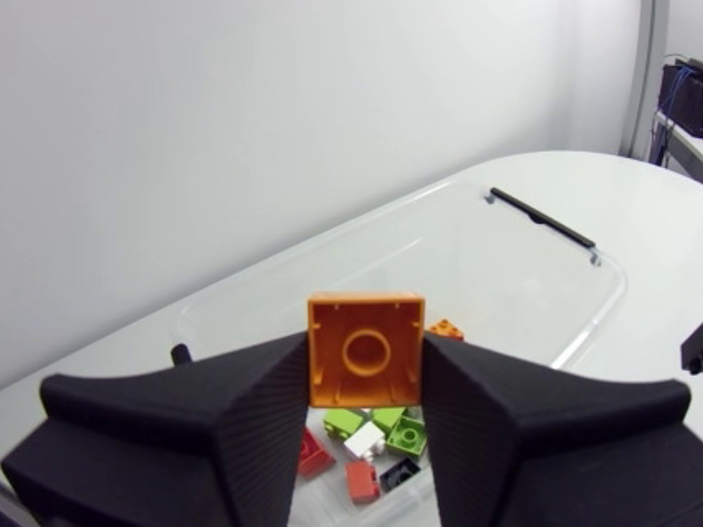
> Depth estimate for pixel [669, 292], please.
From where the picture was taken, pixel [669, 292] is about 39.4 cm away.
> In this picture, how far from the camera is the orange duplo brick at [369, 346]?
The z-distance from the camera to the orange duplo brick at [369, 346] is 10.1 cm.
> does pixel [292, 76] sit further than 30 cm away from the lens
Yes
> What distance separates pixel [315, 526] from the camera?
The depth of pixel [315, 526] is 26.7 cm.
> Guess how far pixel [542, 188] is from the lens.
Relative to the camera, pixel [542, 188] sits at a depth of 62.4 cm.
> Pixel [209, 135] nearer to the lens than pixel [471, 259]?
No
